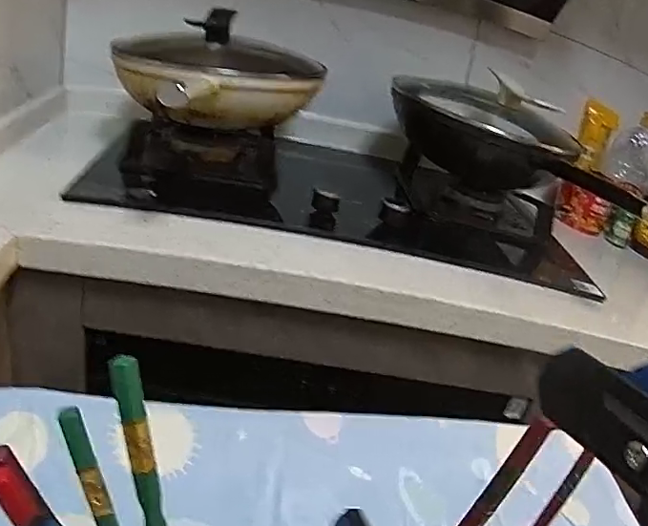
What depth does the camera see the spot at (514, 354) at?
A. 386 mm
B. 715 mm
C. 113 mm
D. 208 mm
B.
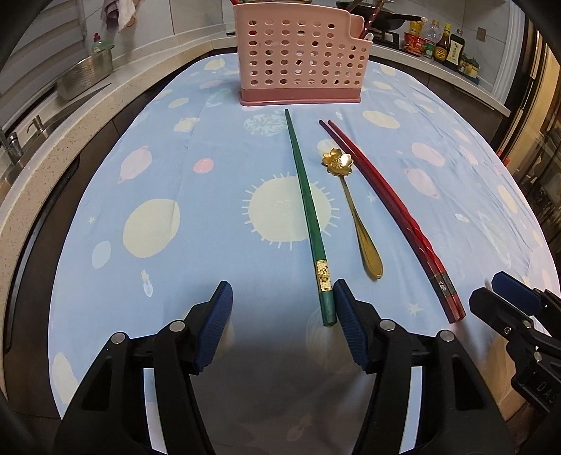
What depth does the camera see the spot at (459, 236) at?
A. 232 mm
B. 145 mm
B.
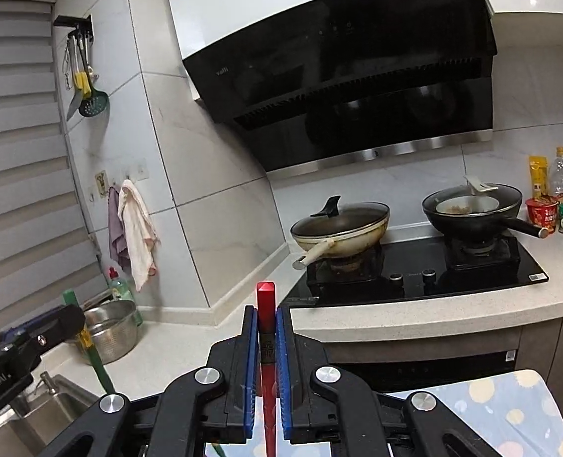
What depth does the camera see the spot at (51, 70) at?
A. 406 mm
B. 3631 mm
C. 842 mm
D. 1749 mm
C.
